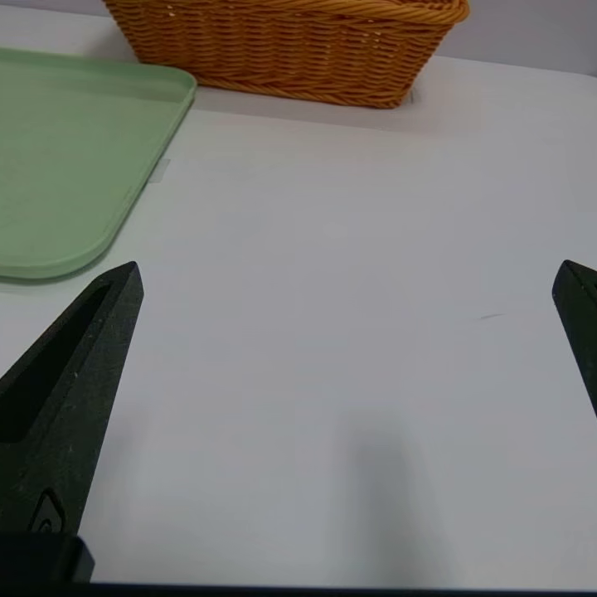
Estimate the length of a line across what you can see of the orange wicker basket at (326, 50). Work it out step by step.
True size ≈ 24.0 cm
Edge pixels: (136, 53), (431, 53)
Apparent size = 431 - 136 = 295 px
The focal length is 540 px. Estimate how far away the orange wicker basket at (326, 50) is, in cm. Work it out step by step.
Distance from the camera = focal length × true size / apparent size = 540 × 24.0 / 295 = 43.9 cm
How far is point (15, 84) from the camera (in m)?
0.424
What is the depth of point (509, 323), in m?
0.270
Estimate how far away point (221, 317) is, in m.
0.255
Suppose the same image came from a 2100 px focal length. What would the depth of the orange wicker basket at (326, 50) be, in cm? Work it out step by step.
Distance from the camera = focal length × true size / apparent size = 2100 × 24.0 / 295 = 170.8 cm
